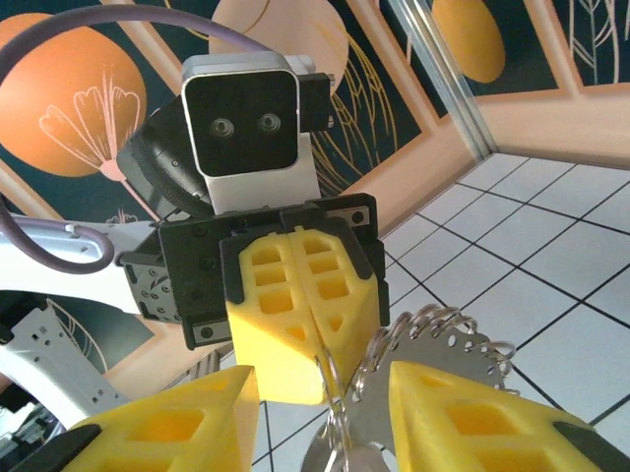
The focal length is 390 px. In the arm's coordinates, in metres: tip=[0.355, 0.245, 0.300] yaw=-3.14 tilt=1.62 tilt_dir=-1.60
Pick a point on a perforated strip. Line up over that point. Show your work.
Perforated strip: pixel (448, 350)
Going straight down, the gripper lands at: (377, 447)
Gap right in the picture ≈ 0.028 m
Gap up in the picture ≈ 0.021 m
Picture right, in the arm's axes = (cos(yaw), sin(yaw)) = (cos(-3.14), sin(-3.14)) = (-1.000, -0.002)
Picture up, in the arm's axes = (-sin(yaw), cos(yaw)) = (0.002, -1.000)
Move = gap right × picture right + gap up × picture up = 0.028 × (-1.000, -0.002) + 0.021 × (0.002, -1.000) = (-0.028, -0.021) m
Target = tip + move = (0.355, 0.245) + (-0.028, -0.021) = (0.327, 0.224) m
Distance to move = √((-0.028)² + (-0.021)²) = 0.035 m
Lined up already (within 0.02 m)? 0.035 ≥ 0.02, so no
